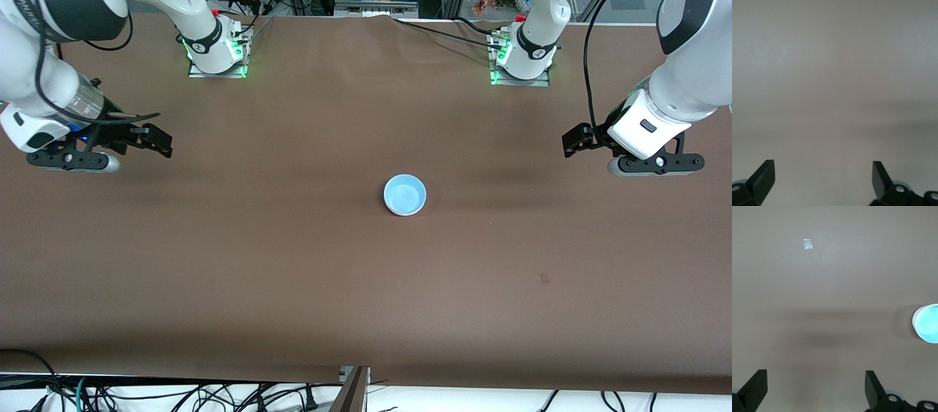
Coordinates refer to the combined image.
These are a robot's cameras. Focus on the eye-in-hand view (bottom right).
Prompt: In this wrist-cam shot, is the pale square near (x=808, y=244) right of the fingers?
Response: no

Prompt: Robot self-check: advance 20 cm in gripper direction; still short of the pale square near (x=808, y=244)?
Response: yes

